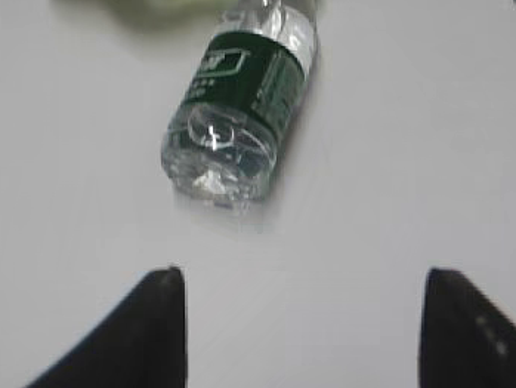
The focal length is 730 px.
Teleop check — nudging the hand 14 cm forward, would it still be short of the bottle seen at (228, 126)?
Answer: yes
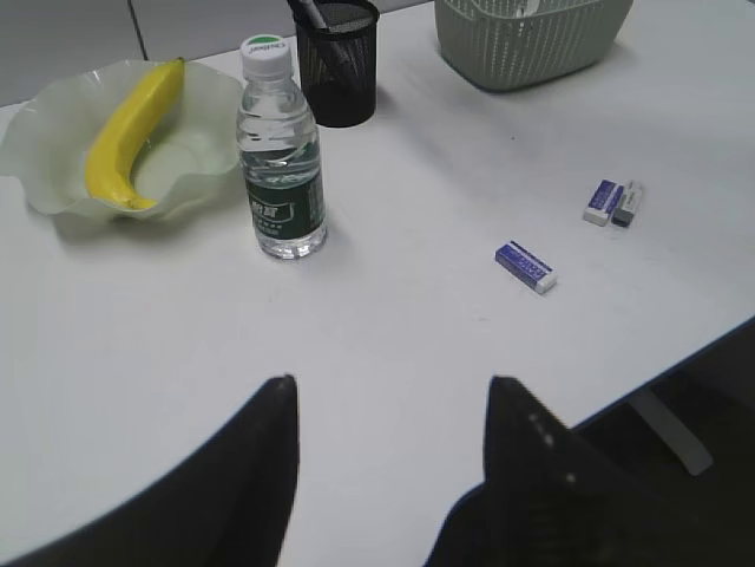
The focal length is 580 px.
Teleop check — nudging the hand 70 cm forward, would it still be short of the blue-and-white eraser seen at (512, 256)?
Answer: no
